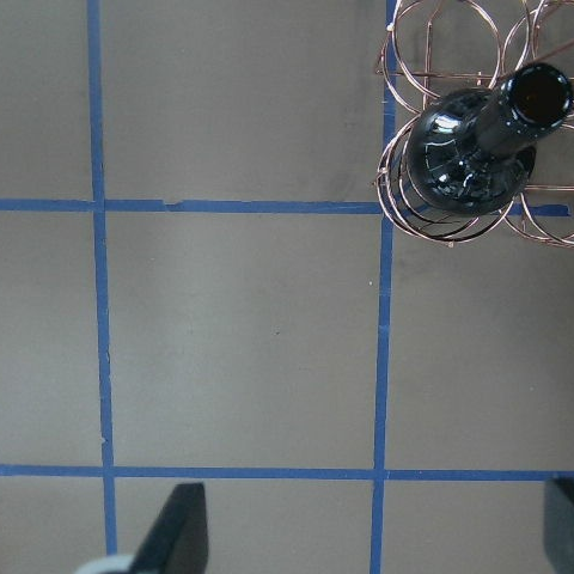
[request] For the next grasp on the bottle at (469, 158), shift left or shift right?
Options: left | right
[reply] right
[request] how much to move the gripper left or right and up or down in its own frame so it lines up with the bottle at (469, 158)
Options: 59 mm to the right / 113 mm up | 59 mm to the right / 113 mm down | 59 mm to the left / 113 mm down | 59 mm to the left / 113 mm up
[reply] 59 mm to the right / 113 mm up
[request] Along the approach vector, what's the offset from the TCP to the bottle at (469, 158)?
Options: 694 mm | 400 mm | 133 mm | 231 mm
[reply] 133 mm
